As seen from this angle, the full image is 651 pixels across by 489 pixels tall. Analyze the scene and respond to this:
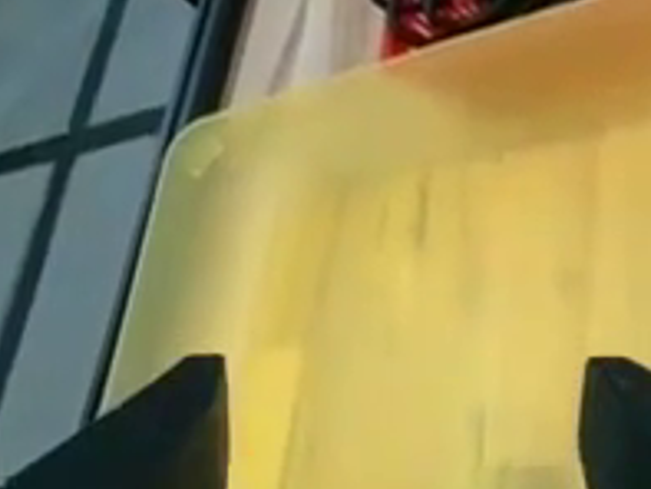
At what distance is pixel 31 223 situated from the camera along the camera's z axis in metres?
2.323

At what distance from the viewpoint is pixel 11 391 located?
207.0 centimetres

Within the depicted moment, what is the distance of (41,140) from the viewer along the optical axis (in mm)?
2482

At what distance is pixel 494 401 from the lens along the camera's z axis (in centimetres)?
40.2

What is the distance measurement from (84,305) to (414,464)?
172.5 cm

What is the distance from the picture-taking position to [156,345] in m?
0.460

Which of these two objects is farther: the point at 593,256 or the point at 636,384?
the point at 593,256

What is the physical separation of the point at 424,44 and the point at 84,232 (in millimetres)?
1815

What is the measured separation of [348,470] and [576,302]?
112mm

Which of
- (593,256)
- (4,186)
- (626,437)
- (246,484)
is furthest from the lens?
(4,186)

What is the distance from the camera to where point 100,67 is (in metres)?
2.471

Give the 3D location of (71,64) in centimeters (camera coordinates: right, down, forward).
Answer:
(-61.5, -43.6, 257.1)

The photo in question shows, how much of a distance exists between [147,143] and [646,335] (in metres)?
1.900

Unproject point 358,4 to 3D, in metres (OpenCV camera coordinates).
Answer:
(0.017, -0.127, 0.564)

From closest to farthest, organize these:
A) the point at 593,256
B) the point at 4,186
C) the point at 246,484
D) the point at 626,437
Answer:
the point at 626,437, the point at 593,256, the point at 246,484, the point at 4,186

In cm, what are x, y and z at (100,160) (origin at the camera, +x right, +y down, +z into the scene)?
(-48.0, -18.1, 227.8)

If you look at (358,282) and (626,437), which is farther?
(358,282)

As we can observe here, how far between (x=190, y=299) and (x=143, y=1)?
2133 mm

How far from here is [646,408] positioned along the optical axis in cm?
9.2

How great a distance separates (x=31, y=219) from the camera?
233.1cm

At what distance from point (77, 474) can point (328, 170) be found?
0.411 metres

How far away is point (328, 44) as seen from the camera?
22.21 inches

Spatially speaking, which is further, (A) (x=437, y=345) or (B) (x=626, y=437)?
(A) (x=437, y=345)
